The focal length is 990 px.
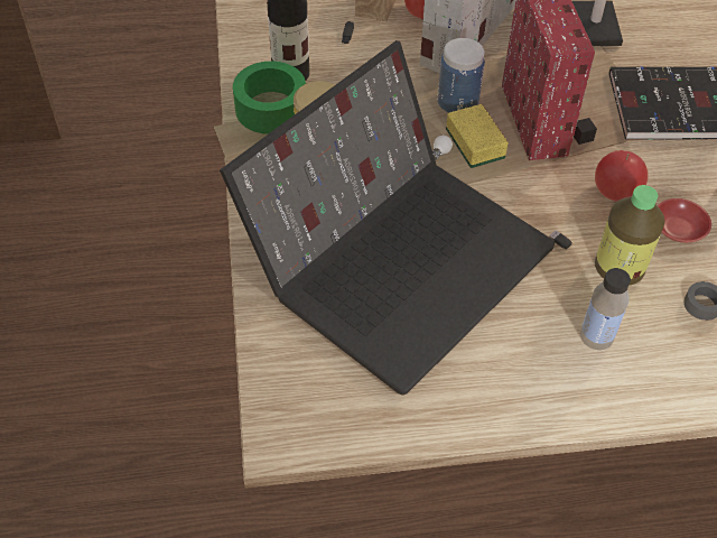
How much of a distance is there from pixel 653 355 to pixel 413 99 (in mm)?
472

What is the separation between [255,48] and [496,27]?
400 millimetres

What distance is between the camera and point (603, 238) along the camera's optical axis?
1.311m

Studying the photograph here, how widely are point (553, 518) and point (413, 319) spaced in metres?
1.036

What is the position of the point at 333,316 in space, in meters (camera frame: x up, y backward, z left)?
(-0.061, -1.281, 0.032)

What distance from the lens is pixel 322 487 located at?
7.126 ft

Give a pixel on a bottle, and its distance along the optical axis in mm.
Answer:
(606, 309), 1204 mm

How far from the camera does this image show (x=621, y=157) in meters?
1.387

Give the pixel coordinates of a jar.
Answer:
(461, 74)

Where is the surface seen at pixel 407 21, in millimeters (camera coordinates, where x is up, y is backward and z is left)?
(414, -1666, -82)

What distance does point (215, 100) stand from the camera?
2.914 m

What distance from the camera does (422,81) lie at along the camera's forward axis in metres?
1.573

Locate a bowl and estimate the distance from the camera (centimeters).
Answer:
(685,220), 140.1 centimeters

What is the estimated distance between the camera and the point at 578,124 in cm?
148.1

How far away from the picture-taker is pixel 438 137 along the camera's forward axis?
1463mm

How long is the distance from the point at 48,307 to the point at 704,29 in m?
1.637

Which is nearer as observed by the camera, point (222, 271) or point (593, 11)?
point (593, 11)

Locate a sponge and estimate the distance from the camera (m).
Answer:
[476,136], 1.452 m

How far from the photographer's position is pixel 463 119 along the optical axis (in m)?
1.473

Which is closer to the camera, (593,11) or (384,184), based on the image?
(384,184)
